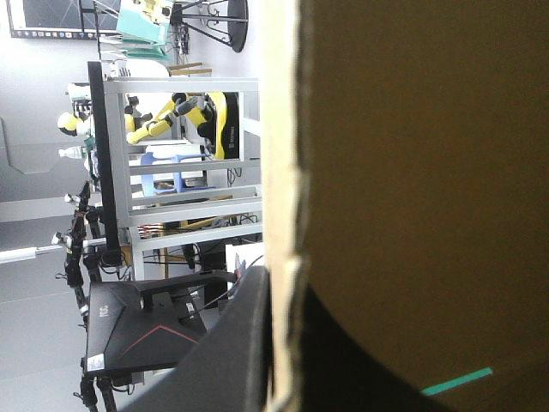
Question: In this picture, how far from the camera is the surface at (346, 386)? Measure in mm. Roughly is fine.
Answer: 64 millimeters.

Question: The surface at (255, 400) — depth? Measure in mm. Roughly is fine.
Answer: 60 millimeters.

Question: I'd like the distance from the camera to the surface at (364, 362). Measure in mm. Roughly is fine.
Answer: 71 millimeters.

Question: What is the distance between the camera and the surface at (239, 372)? Measure in mm. Roughly is fine.
Answer: 68 millimeters.

